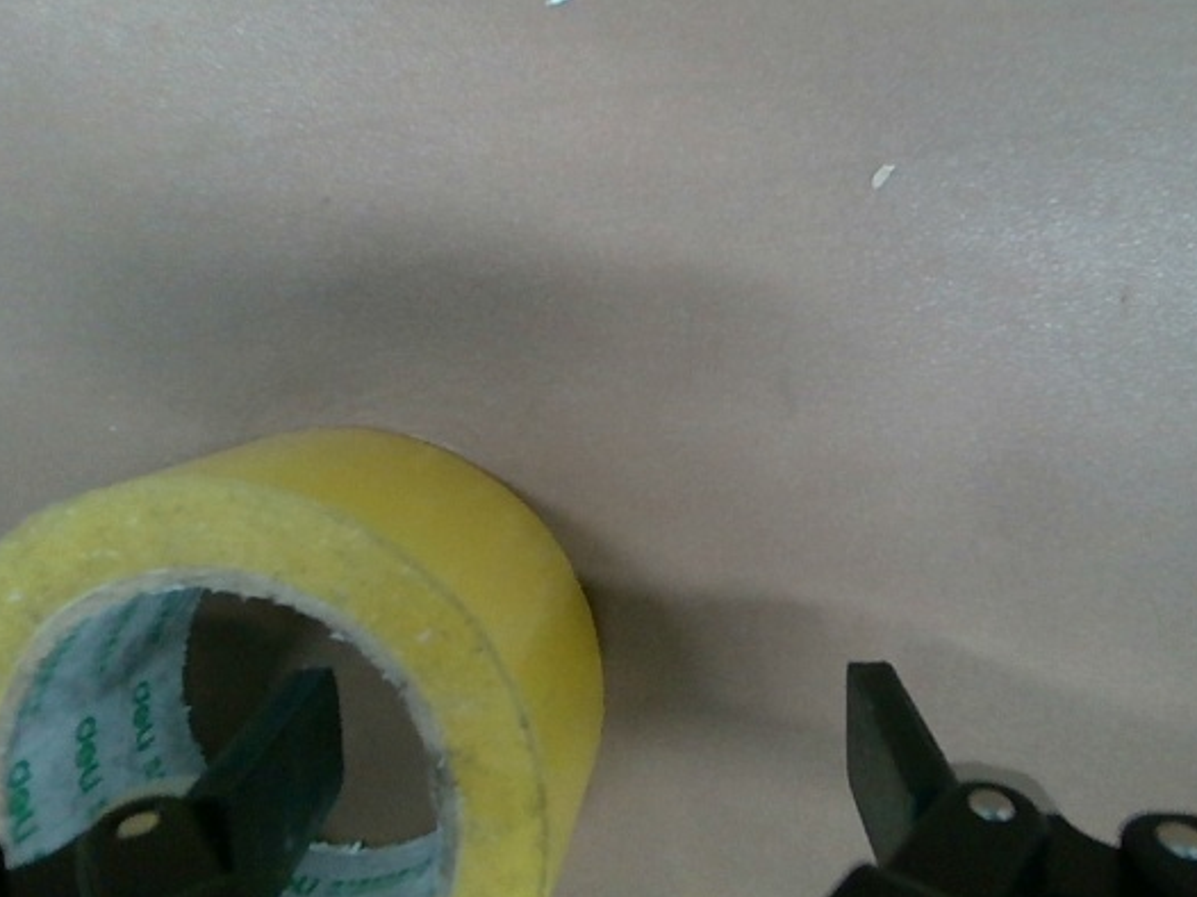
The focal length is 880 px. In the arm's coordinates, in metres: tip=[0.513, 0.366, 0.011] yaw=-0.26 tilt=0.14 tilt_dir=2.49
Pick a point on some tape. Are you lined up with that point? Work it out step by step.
Tape: at (51, 690)
Where the gripper would land: (593, 684)
Offset right in the image ≈ -0.090 m
Offset up in the image ≈ 0.006 m
Image right, in the arm's axes = (cos(yaw), sin(yaw)) = (cos(-0.26), sin(-0.26)) = (0.966, -0.257)
Image up, in the arm's axes = (-sin(yaw), cos(yaw)) = (0.257, 0.966)
Move = offset right · image right + offset up · image up = -0.090 · (0.966, -0.257) + 0.006 · (0.257, 0.966) = (-0.085, 0.029) m
Target = tip + move = (0.513, 0.366) + (-0.085, 0.029) = (0.428, 0.395) m
Distance to move = √((-0.085)² + 0.029²) = 0.090 m
Lined up (within 0.02 m)? 0.090 ≥ 0.02, so no
